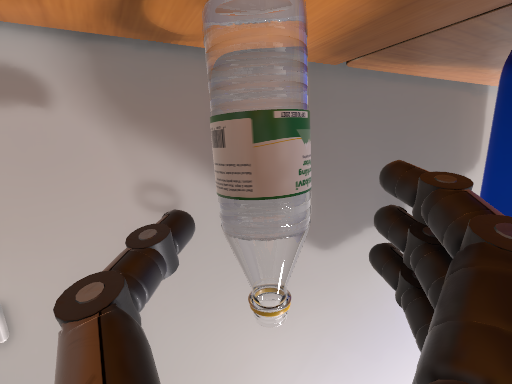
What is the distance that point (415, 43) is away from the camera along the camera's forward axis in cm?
23.8

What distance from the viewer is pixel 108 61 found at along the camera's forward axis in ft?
0.660

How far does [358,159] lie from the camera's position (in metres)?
0.373

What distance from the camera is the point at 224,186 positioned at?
0.510 feet

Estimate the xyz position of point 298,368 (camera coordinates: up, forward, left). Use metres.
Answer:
(-0.255, 0.370, -0.062)

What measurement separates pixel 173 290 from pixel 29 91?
201mm

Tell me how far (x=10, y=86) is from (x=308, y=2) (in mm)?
204

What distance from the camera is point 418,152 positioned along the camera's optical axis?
0.455m

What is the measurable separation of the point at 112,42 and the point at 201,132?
9.7cm

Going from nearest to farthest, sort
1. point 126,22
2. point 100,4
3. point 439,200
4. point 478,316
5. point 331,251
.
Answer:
point 478,316
point 439,200
point 100,4
point 126,22
point 331,251

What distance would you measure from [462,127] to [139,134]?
2.026 feet

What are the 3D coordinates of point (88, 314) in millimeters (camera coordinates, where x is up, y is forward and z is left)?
(-37, 77, 51)

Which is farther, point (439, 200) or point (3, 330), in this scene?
point (3, 330)

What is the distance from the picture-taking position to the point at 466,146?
0.552m

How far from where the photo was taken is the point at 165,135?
0.231 metres

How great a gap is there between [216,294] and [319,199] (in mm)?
176

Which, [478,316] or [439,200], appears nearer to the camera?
[478,316]

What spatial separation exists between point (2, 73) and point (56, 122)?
0.040m

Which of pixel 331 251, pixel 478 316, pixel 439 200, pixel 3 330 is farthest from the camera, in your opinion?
pixel 331 251

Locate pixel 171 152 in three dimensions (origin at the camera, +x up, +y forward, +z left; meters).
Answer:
(0.036, 0.236, 0.078)

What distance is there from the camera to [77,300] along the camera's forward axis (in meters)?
0.082

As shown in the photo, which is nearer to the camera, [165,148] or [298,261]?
[165,148]

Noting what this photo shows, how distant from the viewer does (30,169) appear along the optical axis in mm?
186
